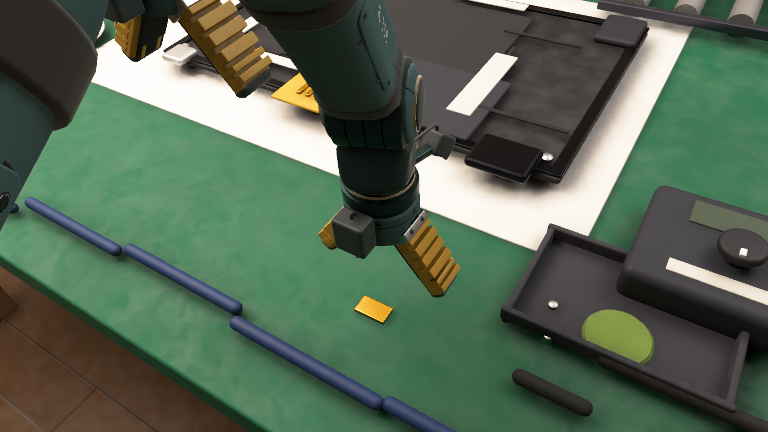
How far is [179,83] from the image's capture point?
1.014 m

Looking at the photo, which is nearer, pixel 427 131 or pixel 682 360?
pixel 427 131

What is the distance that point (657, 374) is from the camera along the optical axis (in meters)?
0.541

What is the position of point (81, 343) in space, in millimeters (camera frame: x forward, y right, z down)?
(1532, -819, 345)

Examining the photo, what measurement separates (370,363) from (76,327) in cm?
129.2

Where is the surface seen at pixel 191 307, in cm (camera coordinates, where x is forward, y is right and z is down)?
(66.8, -22.7, 10.8)

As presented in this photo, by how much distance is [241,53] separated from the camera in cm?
42.2

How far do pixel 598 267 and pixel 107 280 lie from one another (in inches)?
23.52

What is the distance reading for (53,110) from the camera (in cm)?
10.7

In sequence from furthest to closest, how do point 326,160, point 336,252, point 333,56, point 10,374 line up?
point 10,374 > point 326,160 > point 336,252 > point 333,56

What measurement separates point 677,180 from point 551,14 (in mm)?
442

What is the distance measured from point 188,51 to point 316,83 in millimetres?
787

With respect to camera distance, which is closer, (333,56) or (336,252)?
(333,56)

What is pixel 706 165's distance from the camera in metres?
0.776

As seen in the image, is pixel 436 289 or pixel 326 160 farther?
pixel 326 160

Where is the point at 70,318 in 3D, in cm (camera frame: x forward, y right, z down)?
(159.4, -88.3, 28.9)

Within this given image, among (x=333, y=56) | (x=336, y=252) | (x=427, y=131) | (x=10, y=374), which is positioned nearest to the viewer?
(x=333, y=56)

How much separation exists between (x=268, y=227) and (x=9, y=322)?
1272 millimetres

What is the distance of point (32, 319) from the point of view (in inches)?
63.01

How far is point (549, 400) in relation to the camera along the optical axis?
558 mm

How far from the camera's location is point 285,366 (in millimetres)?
605

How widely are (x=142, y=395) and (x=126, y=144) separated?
2.560 feet

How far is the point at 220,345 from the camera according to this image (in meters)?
0.629
